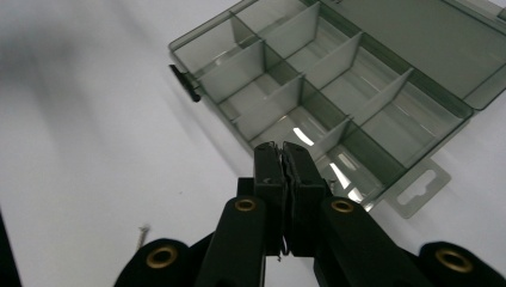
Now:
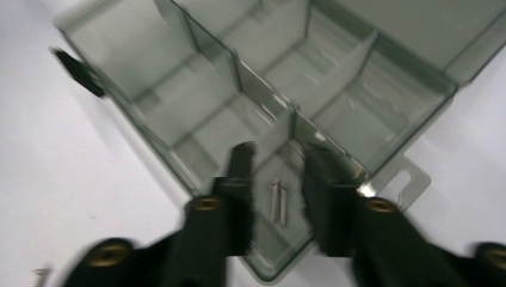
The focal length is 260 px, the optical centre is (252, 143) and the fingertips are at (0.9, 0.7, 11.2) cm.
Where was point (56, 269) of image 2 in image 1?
[153, 229]
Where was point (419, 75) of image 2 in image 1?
[443, 101]
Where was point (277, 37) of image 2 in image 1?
[332, 66]
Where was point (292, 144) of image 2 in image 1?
[340, 147]
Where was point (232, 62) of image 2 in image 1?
[300, 83]
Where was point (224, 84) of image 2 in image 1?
[290, 98]
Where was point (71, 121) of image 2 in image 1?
[162, 119]
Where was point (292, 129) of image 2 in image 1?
[342, 136]
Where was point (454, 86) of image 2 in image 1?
[470, 111]
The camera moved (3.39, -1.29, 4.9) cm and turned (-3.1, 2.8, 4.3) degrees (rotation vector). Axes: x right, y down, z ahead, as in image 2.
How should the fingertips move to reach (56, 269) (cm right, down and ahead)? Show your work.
In image 1: (153, 229)
Lens distortion: small
Without the rotation = (153, 229) rotated by (3.1, -2.8, -4.3) degrees = (146, 223)
Shift in x = 146 - 56 = 90 px
Pixels from centre = 146 - 252 = -106 px
Depth = (focal length * move right - pixels from centre * move ahead) / shift = (260 * 3.39 - (-106) * 4.9) / 90 = (881.4 - (-519.4)) / 90 = 1400.8 / 90 = 15.6 cm
Right of the camera = (x - centre x) * depth / focal length = (56 - 252) * 15.6 / 260 = -11.8 cm
Down from the camera = (y - centre y) * depth / focal length = (269 - 143) * 15.6 / 260 = 7.6 cm
Offset = (right, down, depth) - fingertips = (-11.8, 7.6, 15.6) - (0.9, 0.7, 11.2) = (-12.7, 6.9, 4.4) cm
Between the fingers? no
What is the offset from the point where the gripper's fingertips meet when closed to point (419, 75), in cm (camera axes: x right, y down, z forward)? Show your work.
In image 1: (443, 101)
Lens distortion: small
Without the rotation = (443, 101) rotated by (3.1, -2.8, -4.3) degrees = (422, 75)
Shift in x = 422 - 419 = 3 px, too small to triangulate
Estimated depth ≈ 13.7 cm
Right of the camera = (x - centre x) * depth / focal length = (419 - 252) * 13.7 / 260 = 8.8 cm
Down from the camera = (y - centre y) * depth / focal length = (75 - 143) * 13.7 / 260 = -3.6 cm
Offset = (right, down, depth) - fingertips = (8.8, -3.6, 13.7) - (0.9, 0.7, 11.2) = (7.9, -4.3, 2.5) cm
Between the fingers? no
